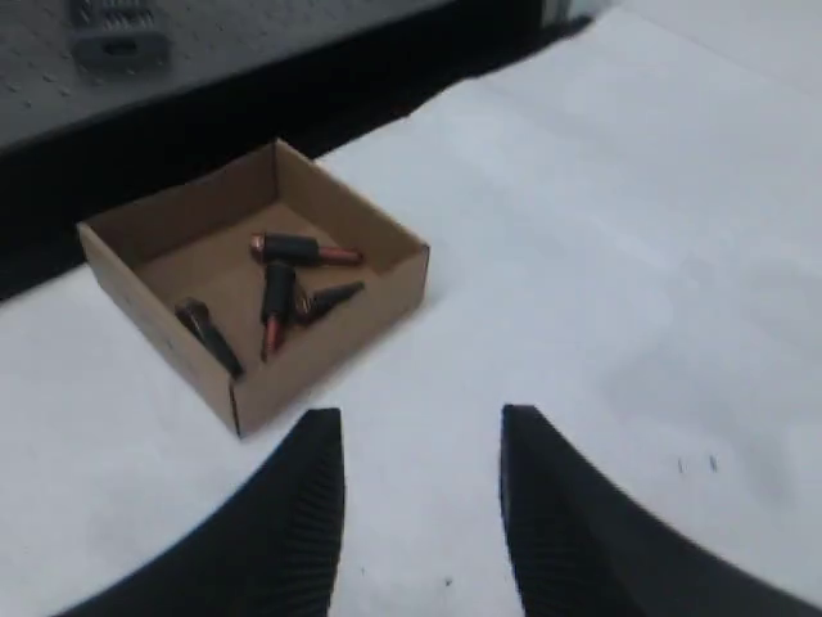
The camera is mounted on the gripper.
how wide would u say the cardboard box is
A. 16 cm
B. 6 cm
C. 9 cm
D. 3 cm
A. 16 cm

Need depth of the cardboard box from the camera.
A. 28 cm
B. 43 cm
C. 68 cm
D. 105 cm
B. 43 cm

